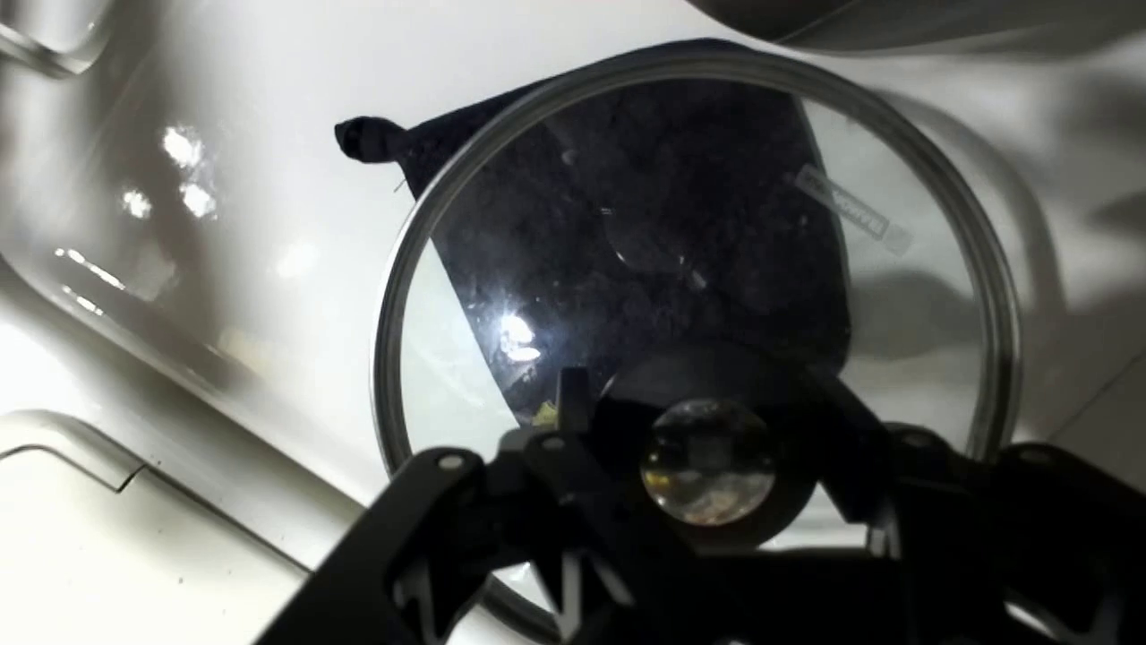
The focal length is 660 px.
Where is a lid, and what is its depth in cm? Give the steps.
Pixel: (698, 195)
Endpoints: (393, 260), (998, 248)
Apparent size = sqrt((998 - 393)**2 + (260 - 248)**2) = 605 px
True size ~ 17.2 cm
Distance = focal length * true size / apparent size = 660 * 17.2 / 605 = 18.8 cm
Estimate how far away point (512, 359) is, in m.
0.20
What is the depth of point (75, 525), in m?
0.30
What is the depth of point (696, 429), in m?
0.14
